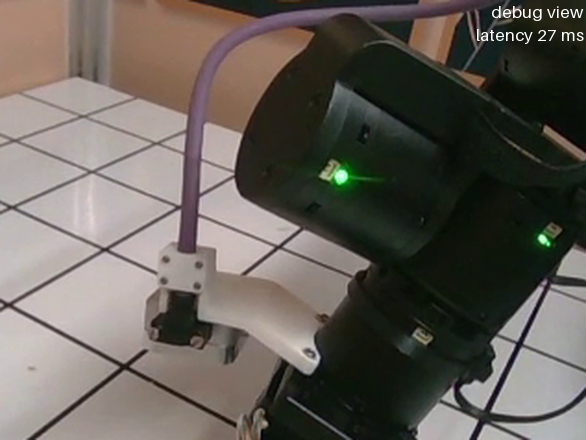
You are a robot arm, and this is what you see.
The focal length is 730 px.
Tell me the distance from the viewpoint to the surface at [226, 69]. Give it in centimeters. I'd estimate 87.4 cm.
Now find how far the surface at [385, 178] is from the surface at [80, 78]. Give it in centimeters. Approximately 73.9 cm.
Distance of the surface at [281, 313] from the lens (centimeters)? I'd say 29.6 cm.
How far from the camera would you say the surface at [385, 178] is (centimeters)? Estimated at 23.6 cm.
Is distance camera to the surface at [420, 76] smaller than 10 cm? No
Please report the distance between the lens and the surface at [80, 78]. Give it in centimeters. Looks like 89.6 cm.
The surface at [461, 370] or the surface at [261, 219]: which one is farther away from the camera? I'd go with the surface at [261, 219].
